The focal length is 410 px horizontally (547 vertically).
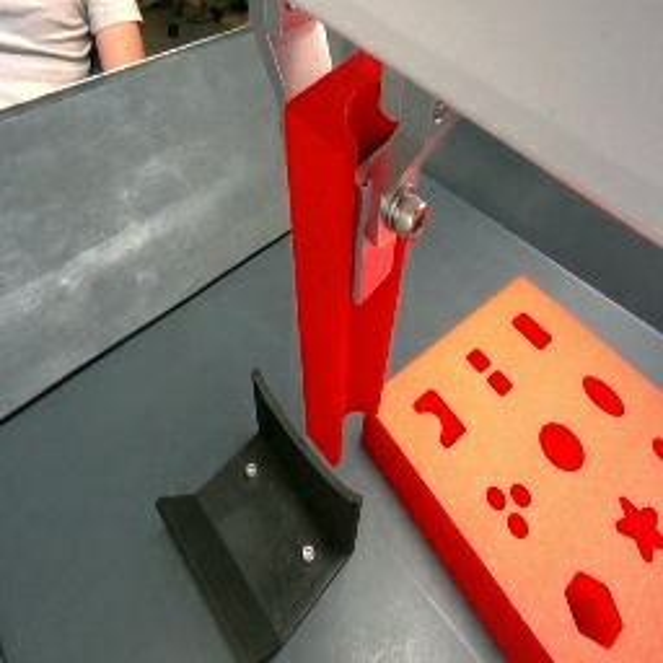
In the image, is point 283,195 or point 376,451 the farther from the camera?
point 283,195

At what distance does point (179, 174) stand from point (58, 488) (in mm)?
282

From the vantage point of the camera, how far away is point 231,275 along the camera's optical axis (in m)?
0.504

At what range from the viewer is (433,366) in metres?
0.374

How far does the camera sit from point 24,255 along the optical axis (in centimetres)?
39.8

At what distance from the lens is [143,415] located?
1.291ft

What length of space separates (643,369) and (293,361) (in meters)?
0.388

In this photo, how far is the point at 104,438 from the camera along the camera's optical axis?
1.244 ft

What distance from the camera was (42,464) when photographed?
363mm

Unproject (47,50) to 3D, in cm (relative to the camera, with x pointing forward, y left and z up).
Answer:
(80.1, 55.2, 42.2)

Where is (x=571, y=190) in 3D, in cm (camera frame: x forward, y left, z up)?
(50.4, -31.1, 13.3)

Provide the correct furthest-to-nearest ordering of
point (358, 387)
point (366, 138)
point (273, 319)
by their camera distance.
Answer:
point (273, 319) → point (358, 387) → point (366, 138)

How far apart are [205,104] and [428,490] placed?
0.427 m

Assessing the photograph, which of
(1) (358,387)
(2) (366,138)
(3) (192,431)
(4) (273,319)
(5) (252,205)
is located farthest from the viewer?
(5) (252,205)

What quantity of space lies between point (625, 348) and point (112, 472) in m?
0.552

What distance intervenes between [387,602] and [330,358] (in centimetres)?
20.3

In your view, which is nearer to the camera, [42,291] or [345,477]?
[345,477]

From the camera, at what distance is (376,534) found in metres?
0.341

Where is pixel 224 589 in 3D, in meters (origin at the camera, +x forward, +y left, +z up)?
(0.290, 0.072, -0.140)

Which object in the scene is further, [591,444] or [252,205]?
[252,205]

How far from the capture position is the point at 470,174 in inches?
23.19

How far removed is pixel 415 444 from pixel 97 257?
1.171ft

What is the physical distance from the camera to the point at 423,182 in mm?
628
